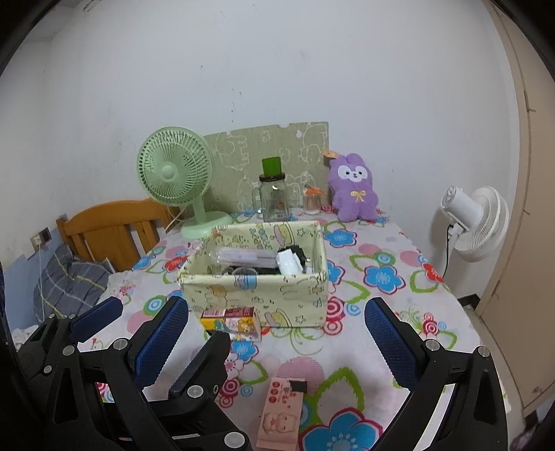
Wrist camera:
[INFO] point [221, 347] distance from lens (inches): 4
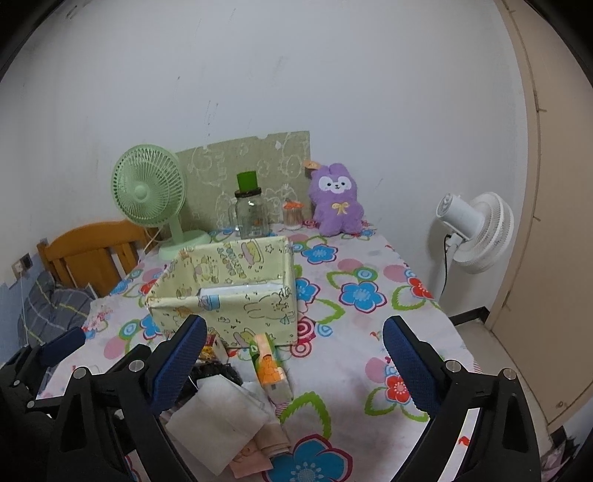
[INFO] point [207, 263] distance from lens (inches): 15
